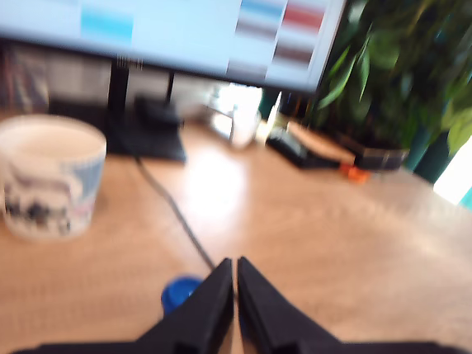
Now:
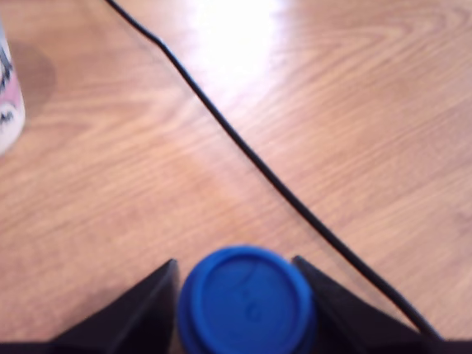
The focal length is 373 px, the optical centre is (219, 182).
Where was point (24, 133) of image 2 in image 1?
[88, 227]
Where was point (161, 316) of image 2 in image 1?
on the gripper
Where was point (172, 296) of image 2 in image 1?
on the gripper
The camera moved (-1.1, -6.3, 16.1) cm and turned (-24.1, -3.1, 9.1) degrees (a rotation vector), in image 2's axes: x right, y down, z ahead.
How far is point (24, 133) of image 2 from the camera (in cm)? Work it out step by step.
In image 1: (88, 227)
Lens distortion: small
Corrected for the turn = (88, 227) rotated by (24.1, 3.1, -9.1) degrees = (103, 87)
Shift in x = 103 - 24 = 79 px
Pixels from centre = 103 - 219 = -116 px
Depth = (focal length × move right - pixels from centre × move ahead) / shift = (373 × (-1.1) - (-116) × 16.1) / 79 = (-410.3 - (-1867.6)) / 79 = 1457.3 / 79 = 18.4 cm
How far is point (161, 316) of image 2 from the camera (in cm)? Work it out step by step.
In image 1: it moves with the camera, so can't triangulate
Depth ≈ 10.9 cm
